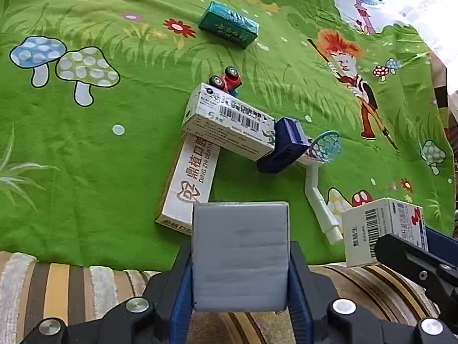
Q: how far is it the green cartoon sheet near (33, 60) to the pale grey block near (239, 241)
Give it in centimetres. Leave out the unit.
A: 22.3
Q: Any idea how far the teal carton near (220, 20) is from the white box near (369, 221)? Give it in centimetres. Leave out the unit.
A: 28.0
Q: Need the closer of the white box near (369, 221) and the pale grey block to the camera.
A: pale grey block
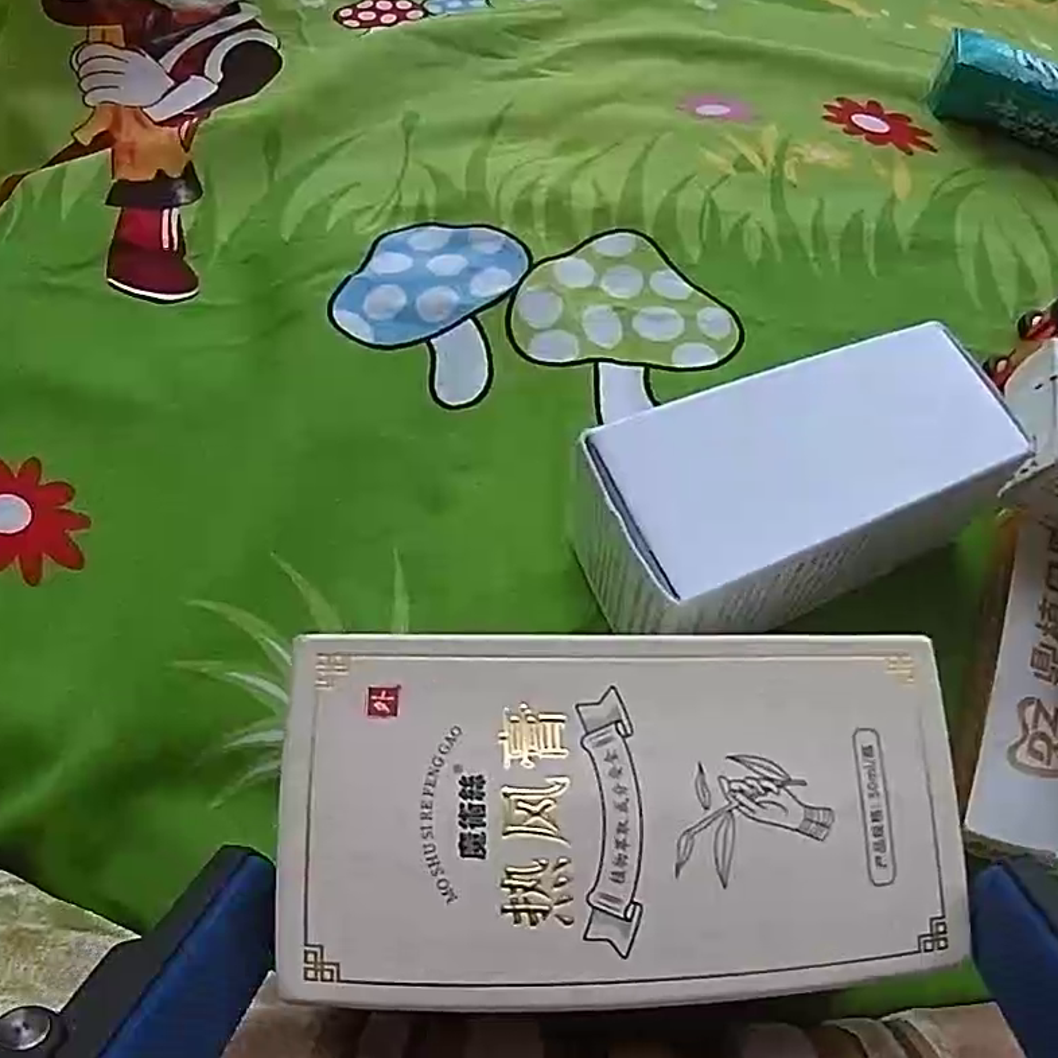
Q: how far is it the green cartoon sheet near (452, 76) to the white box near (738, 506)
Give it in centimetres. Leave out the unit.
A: 21.3
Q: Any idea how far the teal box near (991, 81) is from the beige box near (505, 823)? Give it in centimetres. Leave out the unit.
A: 28.8
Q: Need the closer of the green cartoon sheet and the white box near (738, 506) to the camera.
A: white box
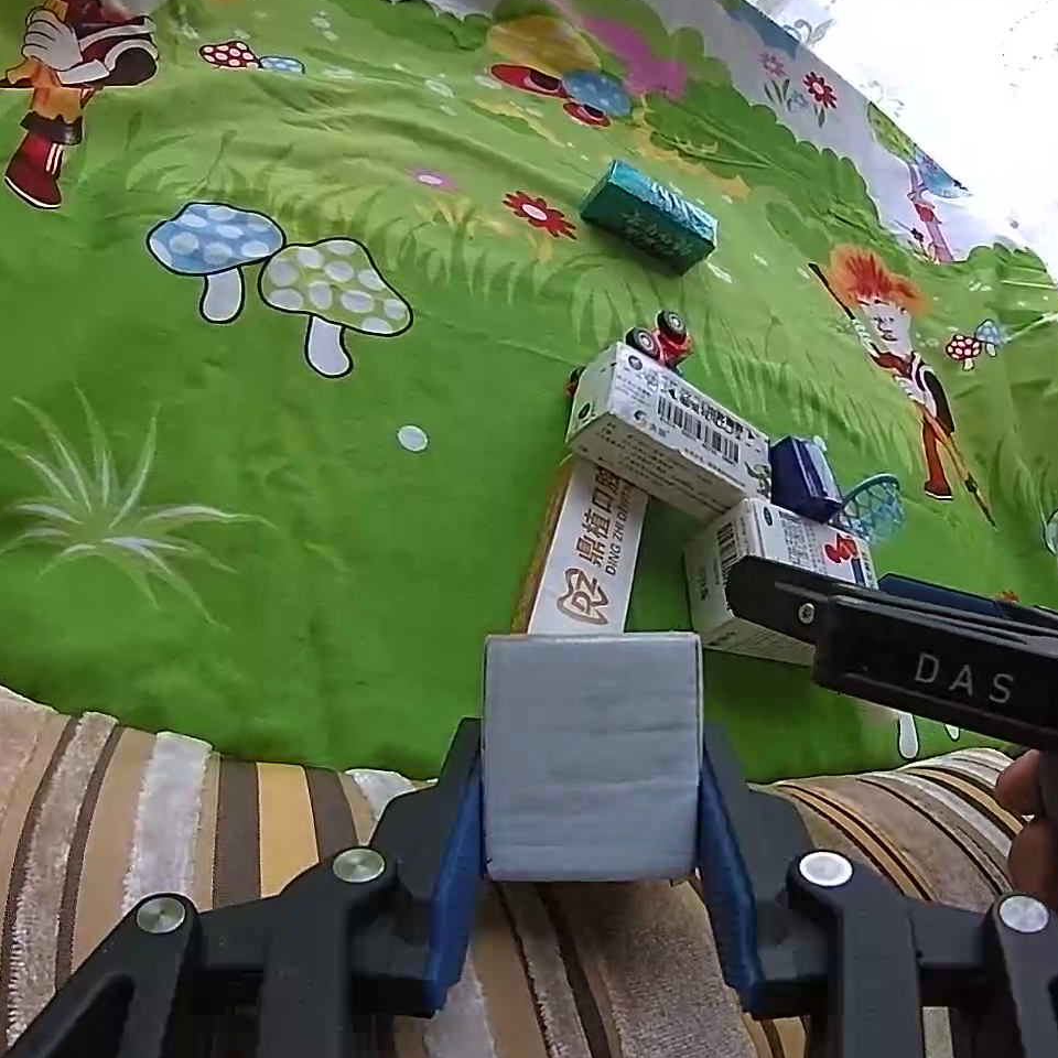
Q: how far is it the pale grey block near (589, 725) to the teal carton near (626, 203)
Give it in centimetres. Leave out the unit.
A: 30.3
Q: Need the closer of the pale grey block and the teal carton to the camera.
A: pale grey block
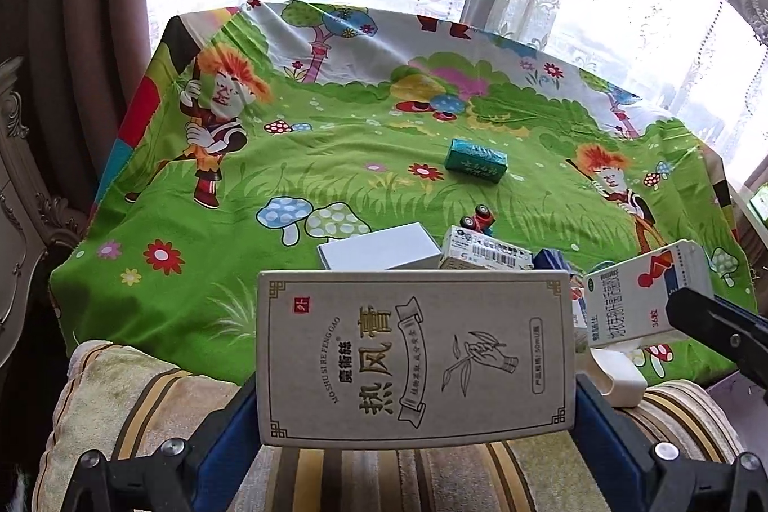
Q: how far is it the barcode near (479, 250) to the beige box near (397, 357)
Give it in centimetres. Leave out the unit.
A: 18.3
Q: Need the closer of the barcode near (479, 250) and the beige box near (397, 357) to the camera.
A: beige box
